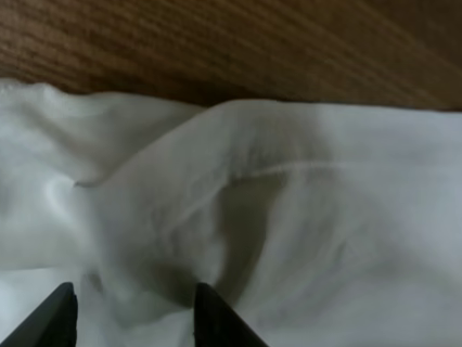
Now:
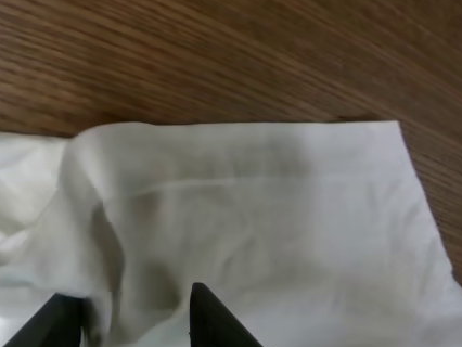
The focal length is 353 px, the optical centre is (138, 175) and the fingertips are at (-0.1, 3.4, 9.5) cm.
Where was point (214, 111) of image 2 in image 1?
[334, 92]
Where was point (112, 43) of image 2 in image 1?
[251, 12]
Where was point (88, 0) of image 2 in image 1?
out of view
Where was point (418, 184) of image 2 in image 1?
out of view
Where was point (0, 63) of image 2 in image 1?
[142, 24]
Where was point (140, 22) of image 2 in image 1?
out of view
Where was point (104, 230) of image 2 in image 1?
[224, 208]
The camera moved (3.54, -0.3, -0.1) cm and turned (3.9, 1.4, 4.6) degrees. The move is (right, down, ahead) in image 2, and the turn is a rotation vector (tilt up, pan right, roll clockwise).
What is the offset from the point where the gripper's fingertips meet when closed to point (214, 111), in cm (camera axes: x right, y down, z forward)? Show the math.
In image 1: (334, 92)
Lens distortion: small
Corrected for the turn = (334, 92) rotated by (-3.9, -1.4, -4.6) degrees = (314, 103)
Parallax in x = 314 - 214 = 100 px
Pixels from centre = 314 - 138 = 176 px
Depth = (focal length * move right - pixels from centre * move ahead) / parallax = (353 * 3.54 - 176 * (-0.1)) / 100 = (1249.62 - (-17.6)) / 100 = 1267.22 / 100 = 12.7 cm
Right of the camera = (x - centre x) * depth / focal length = (214 - 138) * 12.7 / 353 = 2.7 cm
Down from the camera = (y - centre y) * depth / focal length = (111 - 175) * 12.7 / 353 = -2.3 cm
From the fingertips = (right, down, depth) - fingertips = (2.7, -2.3, 12.7) - (-0.1, 3.4, 9.5) = (2.8, -5.7, 3.2) cm
Between the fingers? no
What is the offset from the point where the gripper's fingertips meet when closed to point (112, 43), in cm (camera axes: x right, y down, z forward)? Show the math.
In image 1: (251, 12)
Lens distortion: small
Corrected for the turn = (251, 12) rotated by (-3.9, -1.4, -4.6) degrees = (226, 34)
Parallax in x = 226 - 112 = 114 px
Pixels from centre = 226 - 138 = 88 px
Depth = (focal length * move right - pixels from centre * move ahead) / parallax = (353 * 3.54 - 88 * (-0.1)) / 114 = (1249.62 - (-8.8)) / 114 = 1258.42 / 114 = 11.0 cm
Right of the camera = (x - centre x) * depth / focal length = (112 - 138) * 11.0 / 353 = -0.8 cm
Down from the camera = (y - centre y) * depth / focal length = (43 - 175) * 11.0 / 353 = -4.1 cm
From the fingertips = (right, down, depth) - fingertips = (-0.8, -4.1, 11.0) - (-0.1, 3.4, 9.5) = (-0.7, -7.5, 1.5) cm
Between the fingers? no
